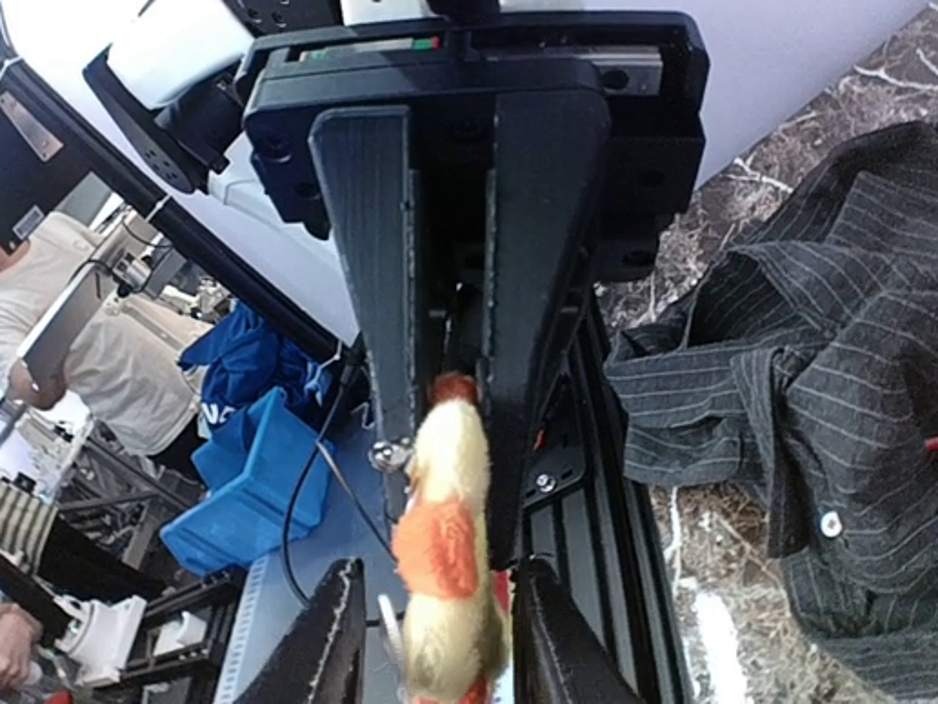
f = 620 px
Q1. State the distance between the gripper fingertips and the garment at x=846, y=368. No need to be exact.
A1. Roughly 207 mm

